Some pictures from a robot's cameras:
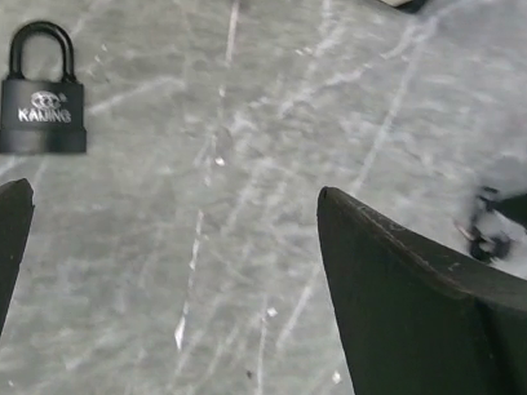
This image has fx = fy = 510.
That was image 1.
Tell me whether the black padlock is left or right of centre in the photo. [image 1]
left

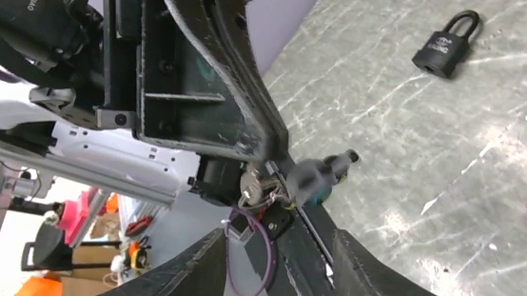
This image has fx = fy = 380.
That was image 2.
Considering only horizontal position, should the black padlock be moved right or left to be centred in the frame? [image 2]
left

